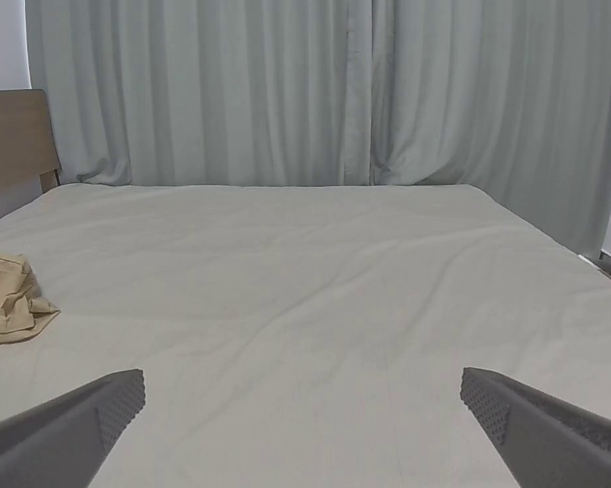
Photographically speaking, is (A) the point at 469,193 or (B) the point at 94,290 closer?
(B) the point at 94,290

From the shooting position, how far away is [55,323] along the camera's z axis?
0.55 metres

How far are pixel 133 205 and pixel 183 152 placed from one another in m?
0.36

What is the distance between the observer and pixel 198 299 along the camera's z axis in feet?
2.14

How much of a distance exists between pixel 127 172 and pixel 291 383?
1.40m

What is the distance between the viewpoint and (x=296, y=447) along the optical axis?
1.224 feet

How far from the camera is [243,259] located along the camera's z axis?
814 millimetres

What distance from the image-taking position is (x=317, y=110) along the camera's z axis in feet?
4.45

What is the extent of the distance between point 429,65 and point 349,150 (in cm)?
48.2

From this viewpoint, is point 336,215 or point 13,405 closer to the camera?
point 13,405

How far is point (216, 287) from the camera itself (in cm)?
69.9

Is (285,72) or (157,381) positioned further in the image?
(285,72)

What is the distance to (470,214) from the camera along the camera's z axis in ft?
3.62

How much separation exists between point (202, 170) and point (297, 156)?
0.44m

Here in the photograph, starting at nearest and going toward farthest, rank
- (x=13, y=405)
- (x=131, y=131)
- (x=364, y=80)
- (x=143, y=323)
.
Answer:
(x=13, y=405) < (x=143, y=323) < (x=364, y=80) < (x=131, y=131)

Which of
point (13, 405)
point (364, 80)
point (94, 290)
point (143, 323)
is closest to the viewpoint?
point (13, 405)

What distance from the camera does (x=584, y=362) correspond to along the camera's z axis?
45.0cm

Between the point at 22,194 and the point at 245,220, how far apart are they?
1077 millimetres

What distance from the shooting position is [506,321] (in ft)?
1.87

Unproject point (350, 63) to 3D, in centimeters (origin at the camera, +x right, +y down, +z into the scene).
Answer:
(17.9, -70.5, 123.1)

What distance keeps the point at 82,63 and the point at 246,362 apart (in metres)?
1.49

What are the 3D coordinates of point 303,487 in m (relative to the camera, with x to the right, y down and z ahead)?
(-0.002, 0.259, 0.328)

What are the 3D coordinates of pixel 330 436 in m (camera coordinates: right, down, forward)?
(0.030, 0.231, 0.386)
